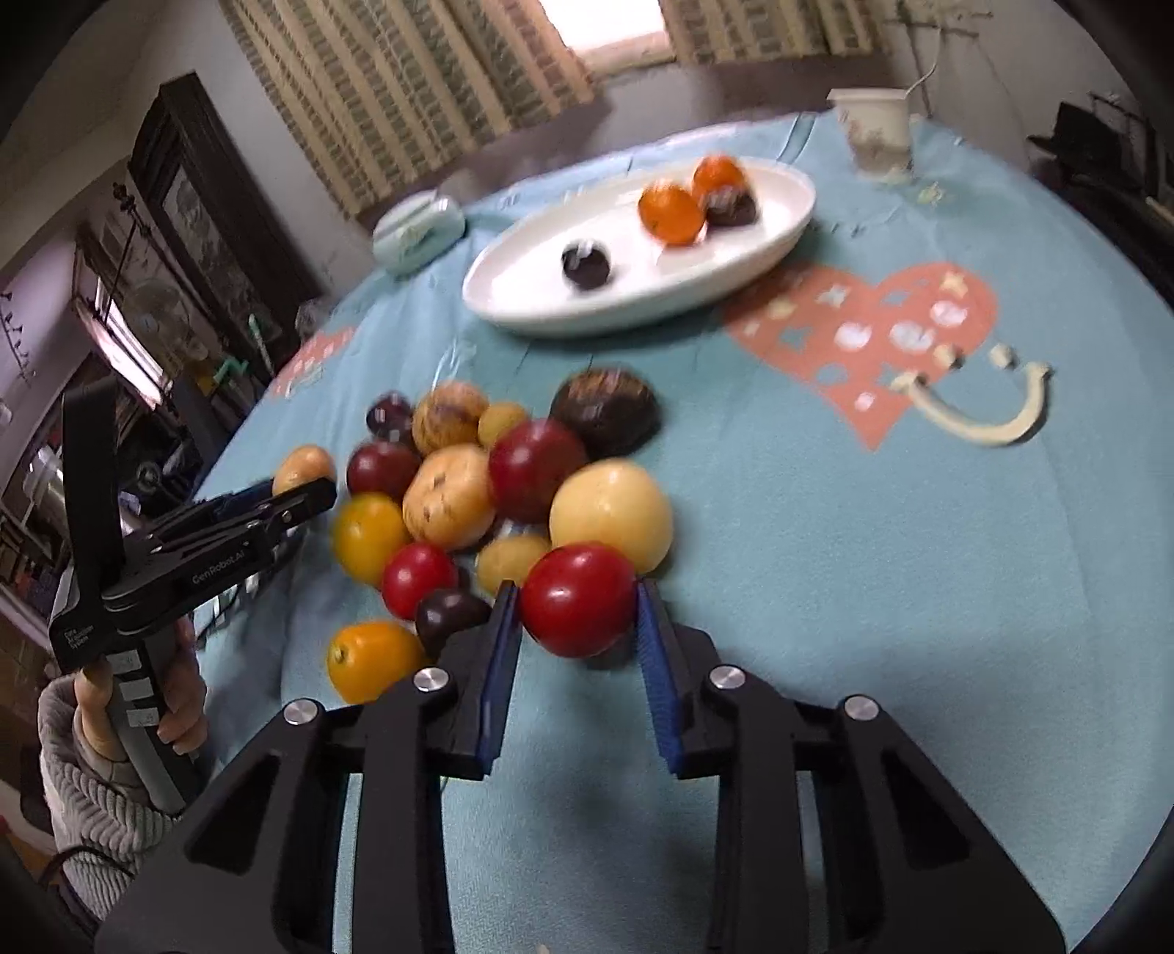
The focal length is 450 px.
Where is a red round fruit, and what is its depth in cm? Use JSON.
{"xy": [579, 610], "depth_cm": 10.9}
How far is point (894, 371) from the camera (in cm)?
15.1
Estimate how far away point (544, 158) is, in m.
0.960
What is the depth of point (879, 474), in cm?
13.0
